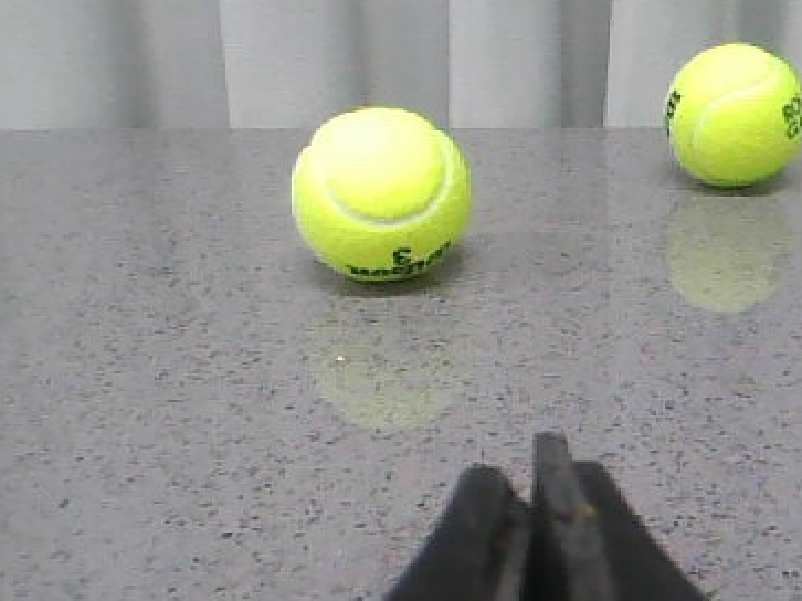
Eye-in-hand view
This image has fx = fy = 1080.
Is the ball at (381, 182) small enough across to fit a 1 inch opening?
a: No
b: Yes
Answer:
a
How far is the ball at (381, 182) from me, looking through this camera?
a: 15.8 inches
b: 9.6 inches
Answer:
a
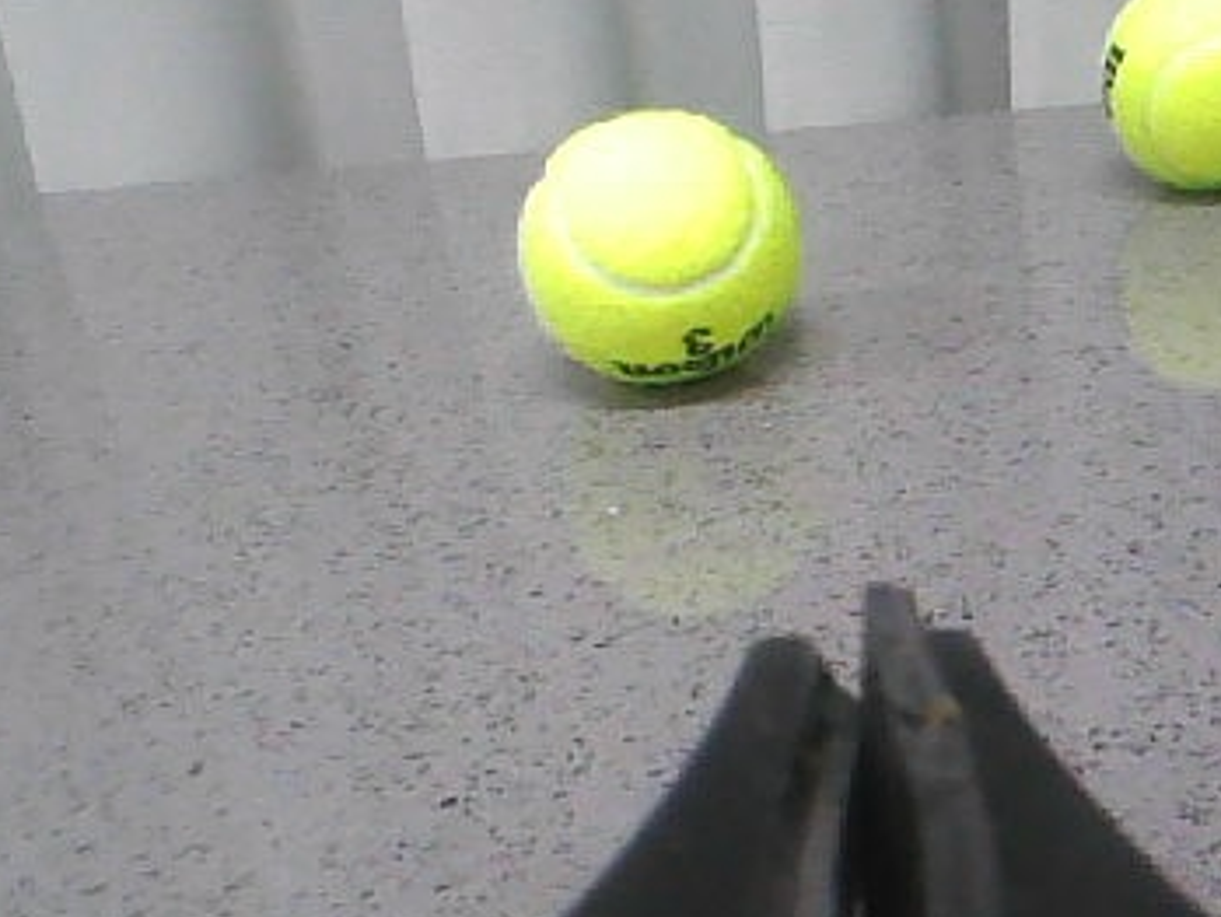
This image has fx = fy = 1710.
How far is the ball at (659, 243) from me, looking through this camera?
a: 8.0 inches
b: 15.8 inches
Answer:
b
